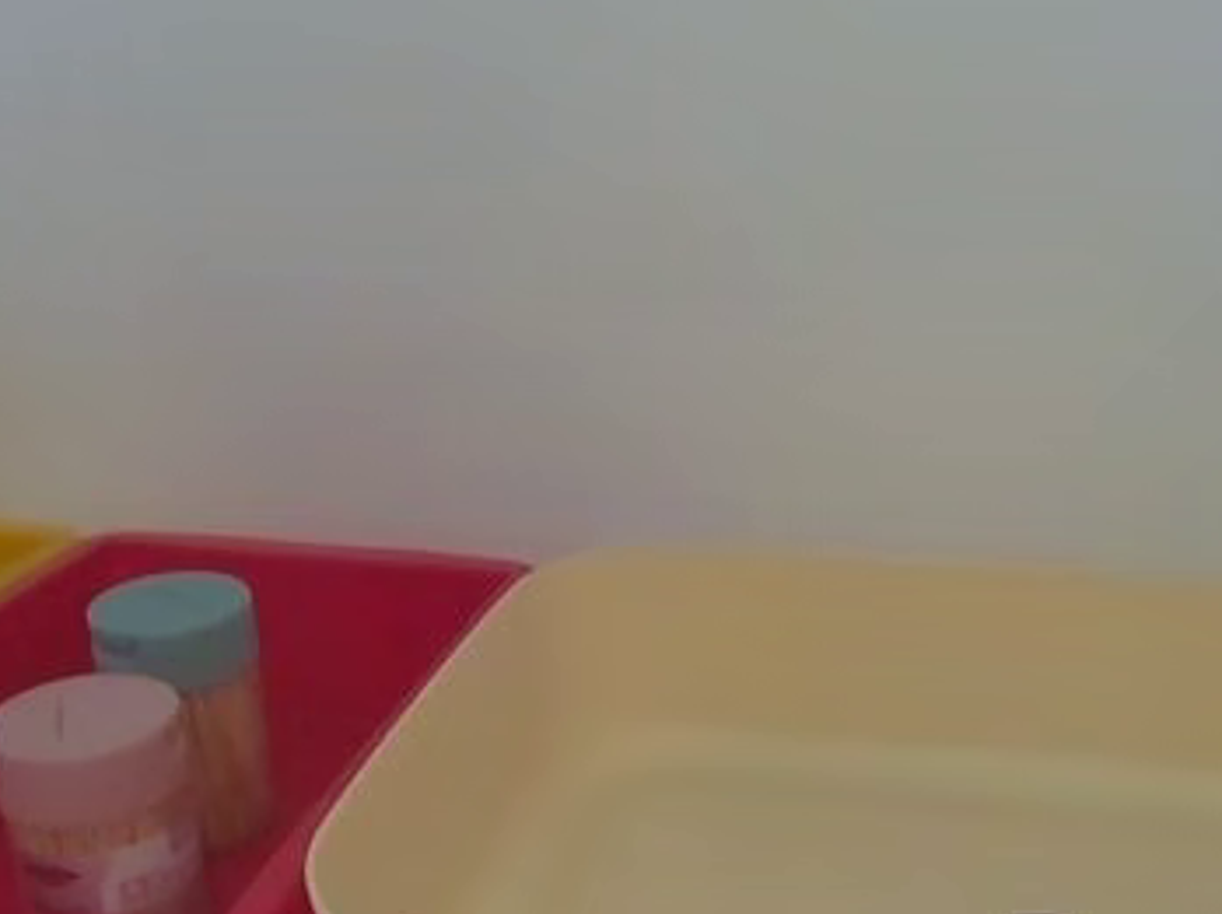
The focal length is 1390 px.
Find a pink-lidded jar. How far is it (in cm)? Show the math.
Position in the image: (96, 789)
Edges: (7, 823), (195, 801)
Size in the image = √((195 - 7)² + (823 - 801)²) = 189 px
Real size ≈ 4.7 cm
Depth = focal length · real size / size in the image = 1390 · 4.7 / 189 = 34.6 cm
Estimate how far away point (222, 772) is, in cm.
43.9
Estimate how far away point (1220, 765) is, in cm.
48.2
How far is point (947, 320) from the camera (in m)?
0.487
